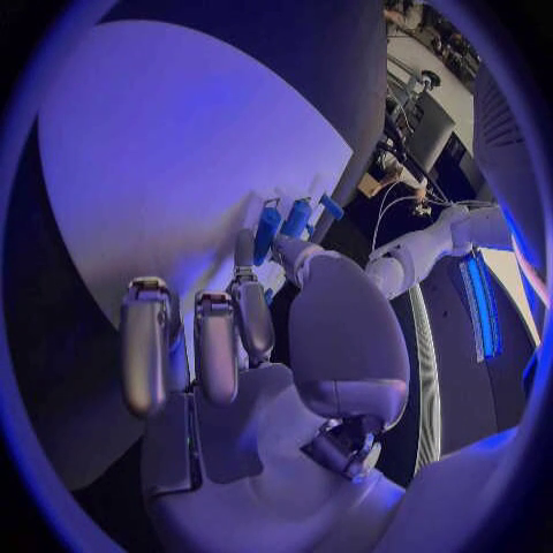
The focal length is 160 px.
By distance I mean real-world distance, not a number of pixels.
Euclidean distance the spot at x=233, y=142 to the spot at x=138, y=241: 6.4 centimeters
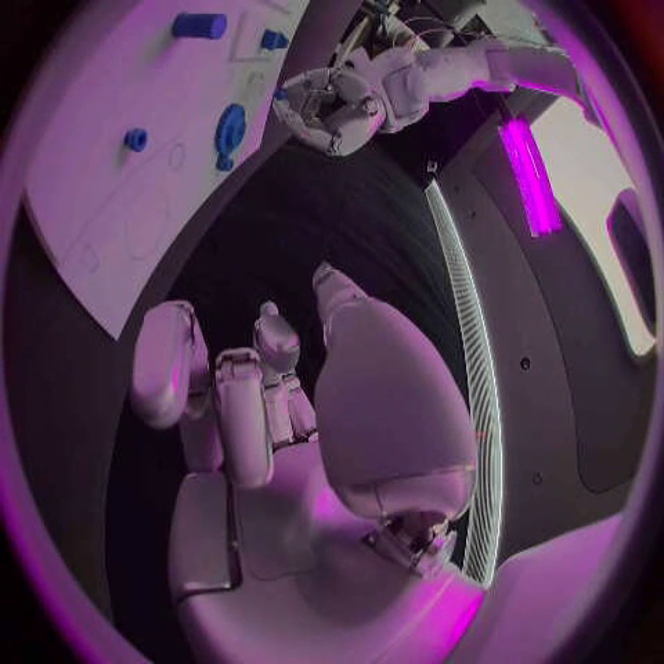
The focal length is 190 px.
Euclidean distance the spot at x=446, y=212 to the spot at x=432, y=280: 131.7 centimeters
